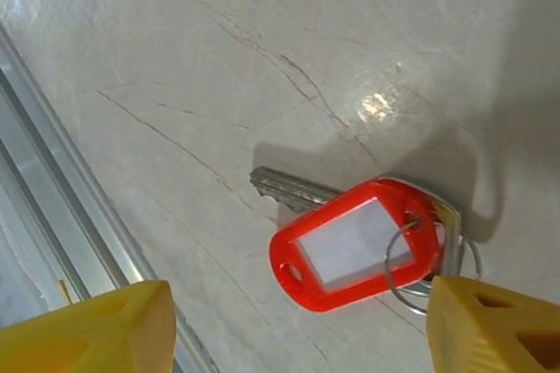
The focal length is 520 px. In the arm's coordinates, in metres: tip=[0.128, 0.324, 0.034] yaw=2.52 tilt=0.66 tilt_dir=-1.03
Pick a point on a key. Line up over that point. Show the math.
Key: at (356, 243)
Where the gripper would land: (366, 253)
Offset right in the picture: about -0.002 m
Offset up in the picture: about 0.001 m
Picture right, in the arm's axes = (cos(yaw), sin(yaw)) = (cos(2.52), sin(2.52)) = (-0.813, 0.582)
Picture up, in the arm's axes = (-sin(yaw), cos(yaw)) = (-0.582, -0.813)
Move = offset right * picture right + offset up * picture up = -0.002 * (-0.813, 0.582) + 0.001 * (-0.582, -0.813) = (0.001, -0.002) m
Target = tip + move = (0.128, 0.324) + (0.001, -0.002) = (0.129, 0.322) m
Length of the move = sqrt(0.001^2 + (-0.002)^2) = 0.002 m
Lined up before the move (within 0.02 m)? 0.002 < 0.02, so yes
